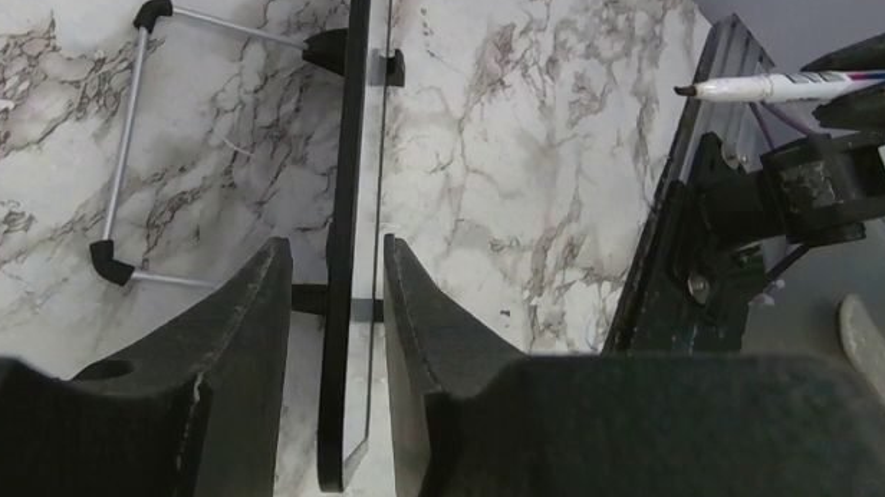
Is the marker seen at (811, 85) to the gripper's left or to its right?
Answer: right
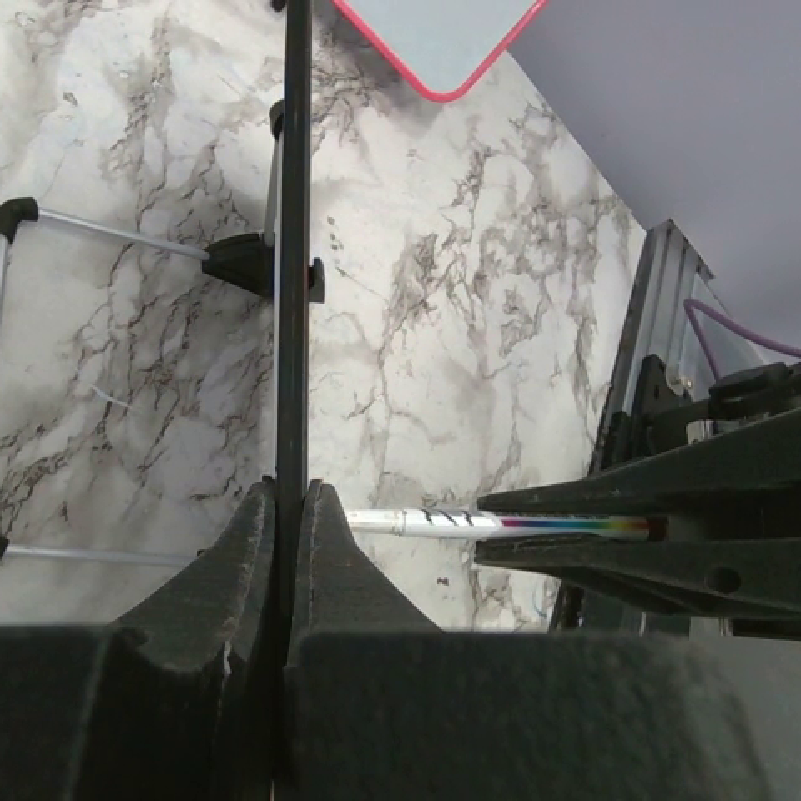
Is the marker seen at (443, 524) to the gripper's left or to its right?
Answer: right
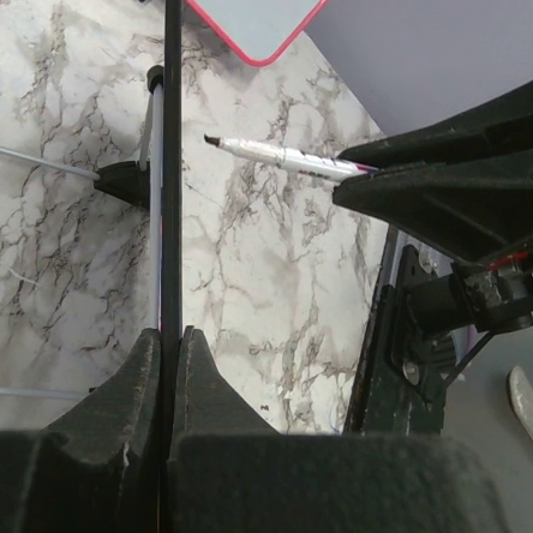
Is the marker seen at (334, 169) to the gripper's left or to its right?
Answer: right
